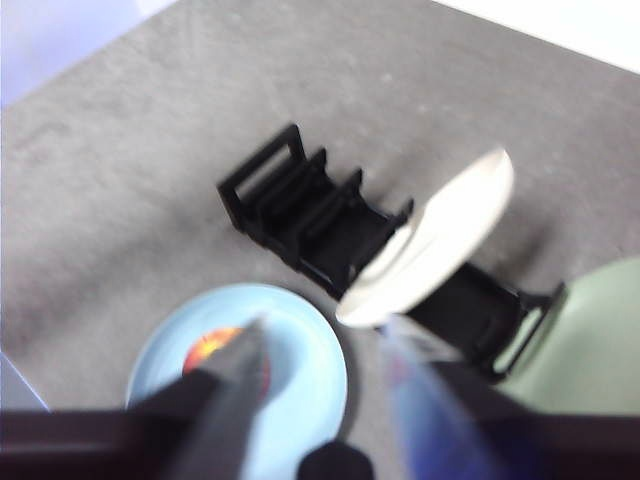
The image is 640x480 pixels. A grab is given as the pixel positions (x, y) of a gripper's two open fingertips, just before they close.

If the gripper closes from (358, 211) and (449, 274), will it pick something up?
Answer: No

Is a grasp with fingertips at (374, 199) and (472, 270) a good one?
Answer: Yes

